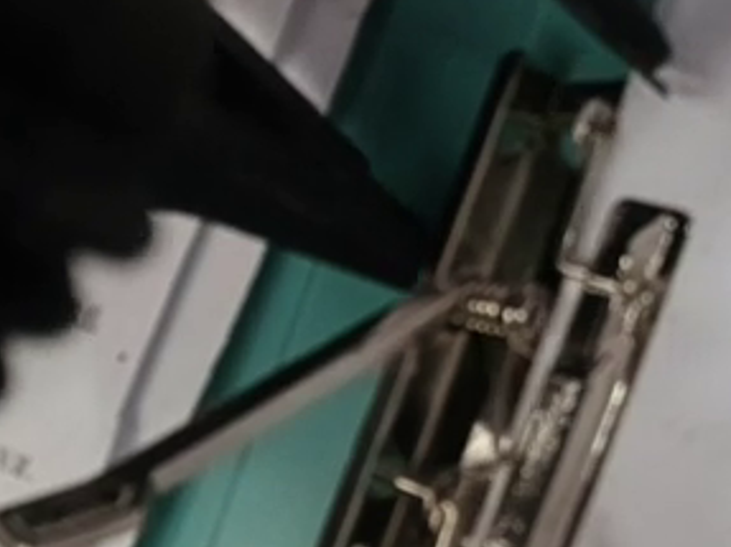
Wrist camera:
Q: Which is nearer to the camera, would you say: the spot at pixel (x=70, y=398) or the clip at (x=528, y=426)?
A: clip at (x=528, y=426)
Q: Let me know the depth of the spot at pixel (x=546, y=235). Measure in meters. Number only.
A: 0.161
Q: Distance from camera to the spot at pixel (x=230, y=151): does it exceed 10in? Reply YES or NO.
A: NO.
